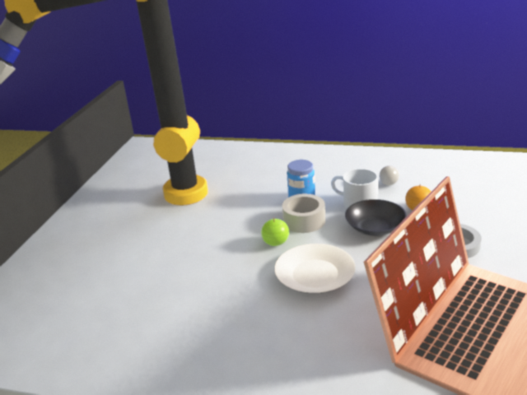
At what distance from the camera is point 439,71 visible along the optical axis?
3.520 meters

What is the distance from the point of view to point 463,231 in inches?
54.39

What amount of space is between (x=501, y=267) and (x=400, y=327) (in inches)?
13.62

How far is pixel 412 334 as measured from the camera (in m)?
1.103

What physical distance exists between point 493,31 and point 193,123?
93.96 inches

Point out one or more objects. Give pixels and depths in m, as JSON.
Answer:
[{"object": "plate", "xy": [314, 267], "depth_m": 1.326}, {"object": "mug", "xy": [357, 191], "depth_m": 1.485}]

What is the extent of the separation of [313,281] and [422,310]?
0.807 ft

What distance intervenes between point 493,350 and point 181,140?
0.856m

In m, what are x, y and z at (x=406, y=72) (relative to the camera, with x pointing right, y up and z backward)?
(0.836, 0.730, -3.572)

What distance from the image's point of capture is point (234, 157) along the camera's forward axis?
183.1 cm

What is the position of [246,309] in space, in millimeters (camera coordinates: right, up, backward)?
(-34, -227, -1231)

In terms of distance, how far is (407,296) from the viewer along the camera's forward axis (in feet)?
3.578

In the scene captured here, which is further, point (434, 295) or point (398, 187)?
point (398, 187)

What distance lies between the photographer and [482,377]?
1.020m

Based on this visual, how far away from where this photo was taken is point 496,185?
1572 millimetres

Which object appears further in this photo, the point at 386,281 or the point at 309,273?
the point at 309,273

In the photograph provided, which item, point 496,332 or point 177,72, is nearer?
point 496,332

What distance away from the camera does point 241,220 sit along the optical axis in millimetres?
1525
